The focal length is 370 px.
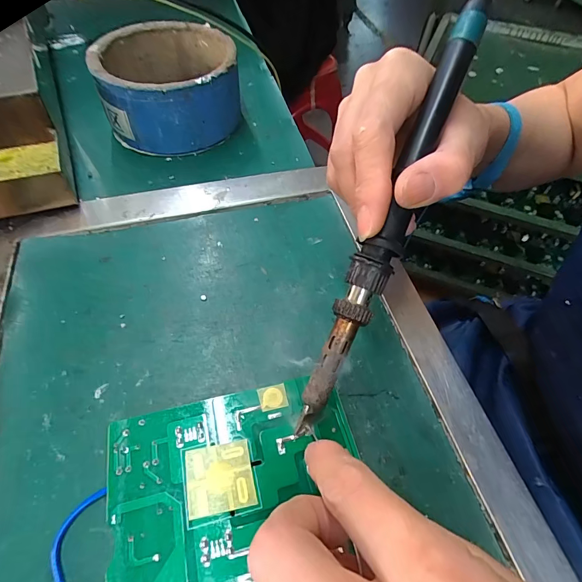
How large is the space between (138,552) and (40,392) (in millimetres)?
111

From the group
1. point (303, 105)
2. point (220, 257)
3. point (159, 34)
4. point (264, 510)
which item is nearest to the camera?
point (264, 510)

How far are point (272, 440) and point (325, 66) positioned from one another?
115.0 centimetres

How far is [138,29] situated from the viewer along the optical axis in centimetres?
32.9

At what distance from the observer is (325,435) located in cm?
18.1

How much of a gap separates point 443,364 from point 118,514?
0.184 m

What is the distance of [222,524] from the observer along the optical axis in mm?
158

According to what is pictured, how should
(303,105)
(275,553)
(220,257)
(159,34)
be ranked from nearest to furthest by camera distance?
1. (275,553)
2. (220,257)
3. (159,34)
4. (303,105)

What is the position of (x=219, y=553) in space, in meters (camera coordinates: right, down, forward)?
(-0.029, 0.108, 0.152)

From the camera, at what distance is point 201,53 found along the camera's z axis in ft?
1.159

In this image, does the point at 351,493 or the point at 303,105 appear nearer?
the point at 351,493

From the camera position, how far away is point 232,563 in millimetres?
151

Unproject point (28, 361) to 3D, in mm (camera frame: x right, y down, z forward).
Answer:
(-158, 42, 219)

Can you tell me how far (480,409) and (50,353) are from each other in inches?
10.00

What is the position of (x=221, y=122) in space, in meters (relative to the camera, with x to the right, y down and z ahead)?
(-0.061, -0.148, 0.317)

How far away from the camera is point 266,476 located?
16.9cm

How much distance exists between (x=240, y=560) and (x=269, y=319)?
0.419 ft

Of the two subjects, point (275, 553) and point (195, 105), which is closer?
point (275, 553)

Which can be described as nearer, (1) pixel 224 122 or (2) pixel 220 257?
(2) pixel 220 257

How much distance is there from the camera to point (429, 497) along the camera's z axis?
186mm

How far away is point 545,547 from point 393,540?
12.7cm

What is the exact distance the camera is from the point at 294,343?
0.232 meters

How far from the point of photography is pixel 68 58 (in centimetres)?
43.1
